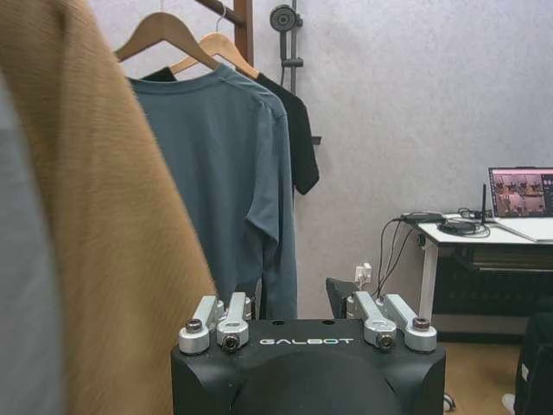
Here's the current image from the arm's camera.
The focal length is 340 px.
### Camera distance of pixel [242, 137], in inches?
26

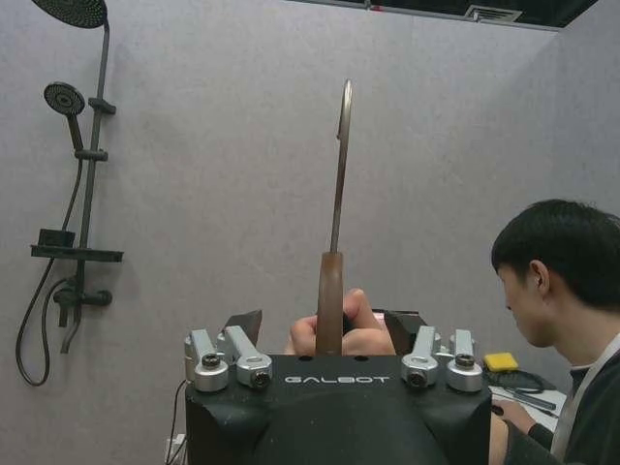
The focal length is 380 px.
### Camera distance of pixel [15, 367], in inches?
55

